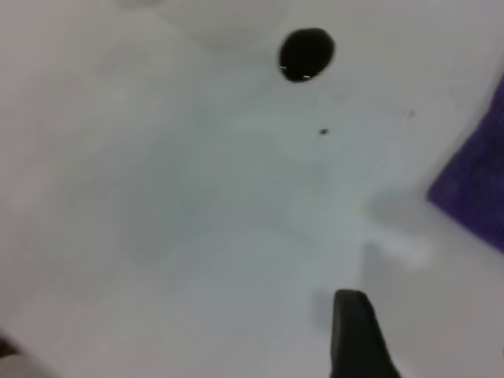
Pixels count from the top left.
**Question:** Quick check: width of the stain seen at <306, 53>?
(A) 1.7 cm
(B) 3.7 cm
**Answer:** B

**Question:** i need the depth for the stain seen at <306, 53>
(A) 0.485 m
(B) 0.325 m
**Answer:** B

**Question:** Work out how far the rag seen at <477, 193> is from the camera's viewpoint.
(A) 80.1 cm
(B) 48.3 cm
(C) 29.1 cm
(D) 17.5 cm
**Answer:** C

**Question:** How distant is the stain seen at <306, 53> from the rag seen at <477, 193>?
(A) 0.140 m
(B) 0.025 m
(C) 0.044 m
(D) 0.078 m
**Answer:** A

